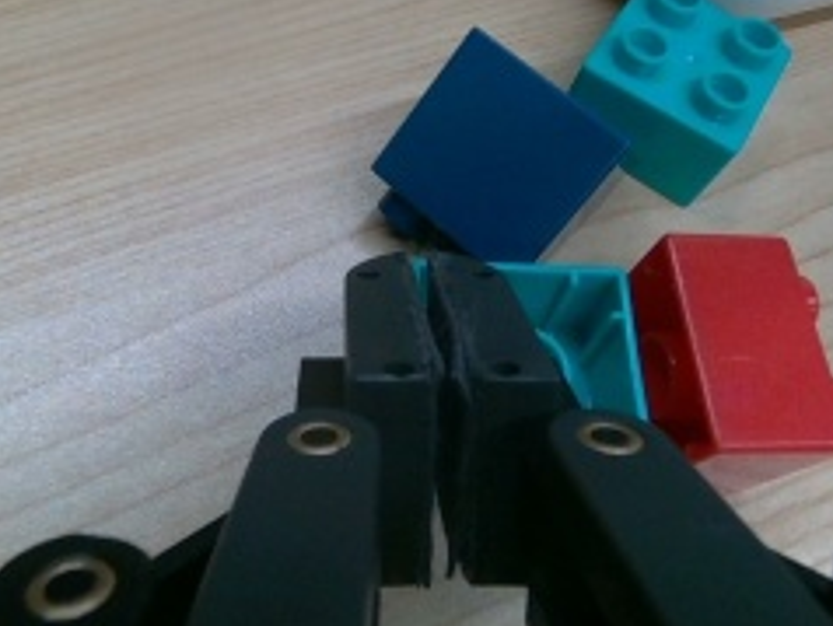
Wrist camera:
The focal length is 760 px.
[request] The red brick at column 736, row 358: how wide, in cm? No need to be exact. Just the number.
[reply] 2
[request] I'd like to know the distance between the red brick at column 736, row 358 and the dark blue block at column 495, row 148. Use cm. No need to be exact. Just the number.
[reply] 5
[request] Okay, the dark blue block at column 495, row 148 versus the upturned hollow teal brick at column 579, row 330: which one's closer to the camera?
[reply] upturned hollow teal brick
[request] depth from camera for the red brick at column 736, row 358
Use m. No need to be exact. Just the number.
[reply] 0.10
